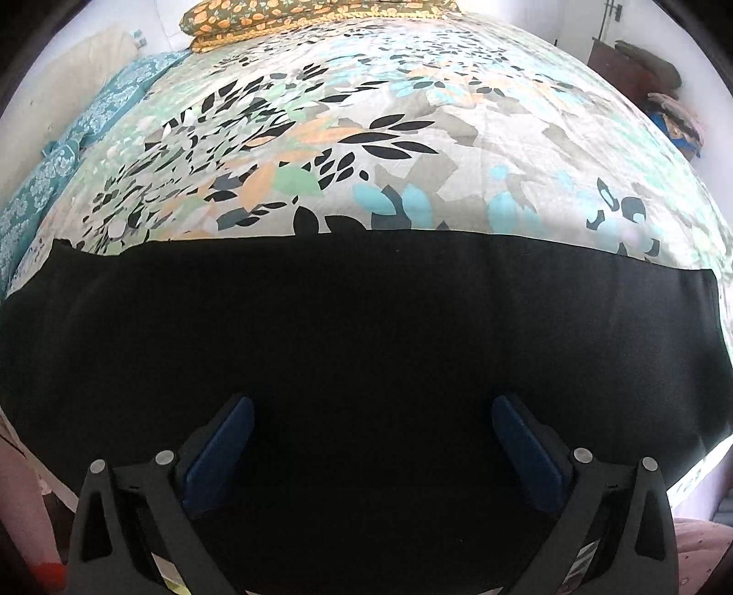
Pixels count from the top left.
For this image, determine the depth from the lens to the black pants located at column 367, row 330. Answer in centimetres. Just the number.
12.1
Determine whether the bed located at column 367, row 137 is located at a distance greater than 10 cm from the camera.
yep
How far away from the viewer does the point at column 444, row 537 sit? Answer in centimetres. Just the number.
8.3
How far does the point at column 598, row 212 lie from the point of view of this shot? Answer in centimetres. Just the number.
14.7
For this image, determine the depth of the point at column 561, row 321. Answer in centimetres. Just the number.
11.5
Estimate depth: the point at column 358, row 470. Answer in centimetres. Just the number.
10.0
